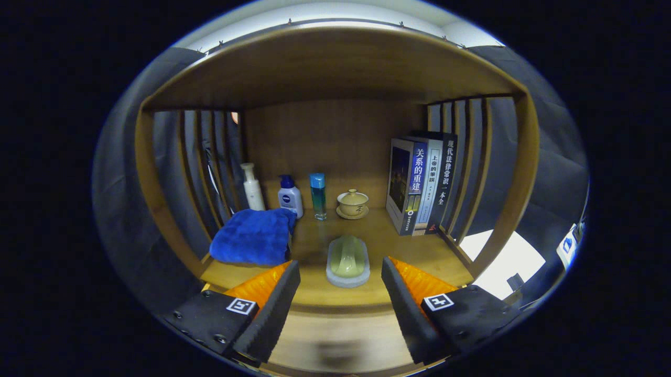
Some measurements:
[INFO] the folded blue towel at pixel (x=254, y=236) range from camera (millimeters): 303
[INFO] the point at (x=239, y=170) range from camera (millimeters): 429
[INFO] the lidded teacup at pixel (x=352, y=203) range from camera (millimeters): 441
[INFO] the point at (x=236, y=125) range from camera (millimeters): 386
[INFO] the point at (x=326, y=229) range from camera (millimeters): 441
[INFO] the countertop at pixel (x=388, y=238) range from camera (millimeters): 388
